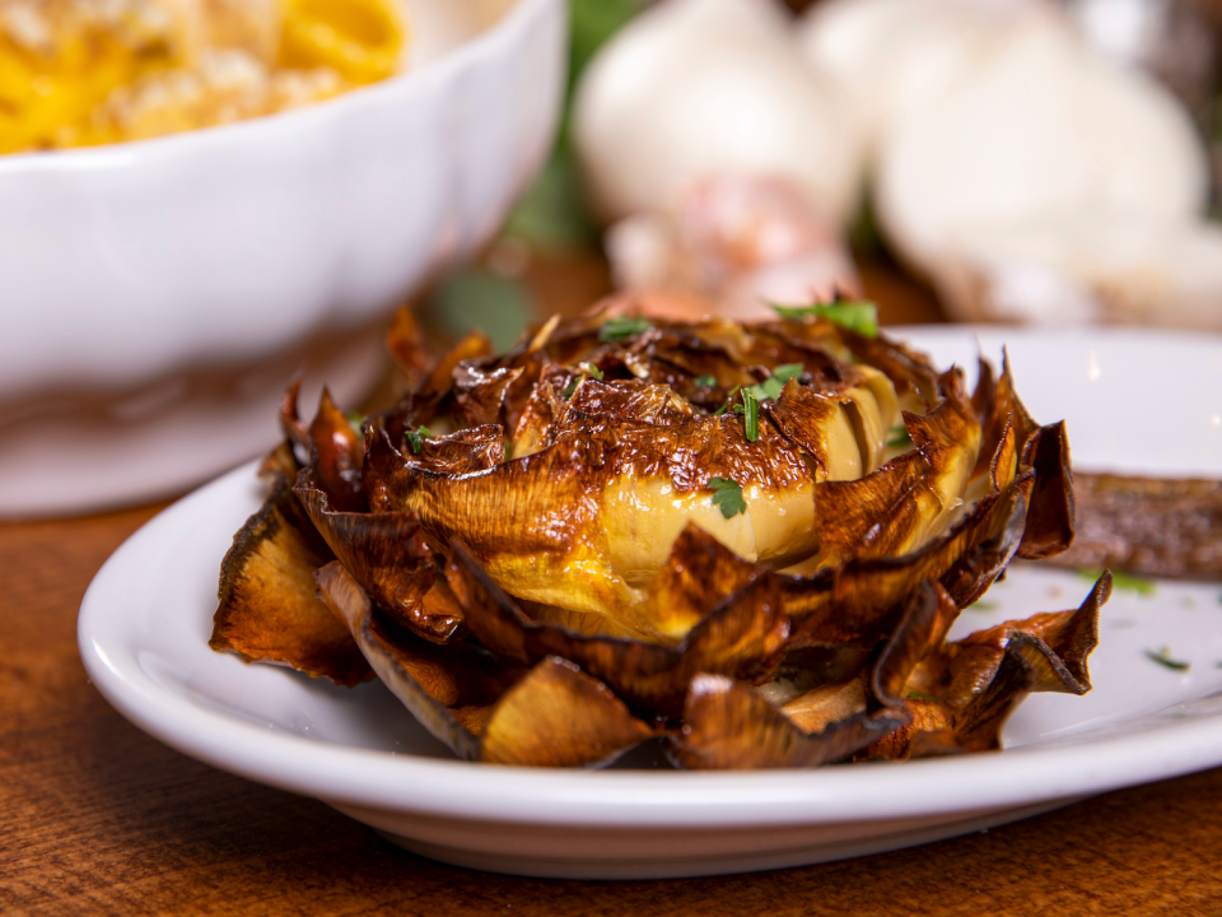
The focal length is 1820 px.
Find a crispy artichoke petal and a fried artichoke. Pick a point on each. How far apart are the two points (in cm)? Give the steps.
Crispy artichoke petal: at (633, 660), depth ≈ 20.6 cm
Fried artichoke: at (670, 543), depth ≈ 21.7 cm
Difference across the image ≈ 1.3 cm
Depth difference = 21.7 - 20.6 = 1.1 cm
Straight-line distance = sqrt(difference across the image^2 + depth difference^2) = sqrt(1.3^2 + 1.1^2) = 1.7 cm
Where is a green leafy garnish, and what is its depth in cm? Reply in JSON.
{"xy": [838, 315], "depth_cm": 27.5}
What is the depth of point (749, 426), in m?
0.226
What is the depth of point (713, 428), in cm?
22.5
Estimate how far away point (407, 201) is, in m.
0.331
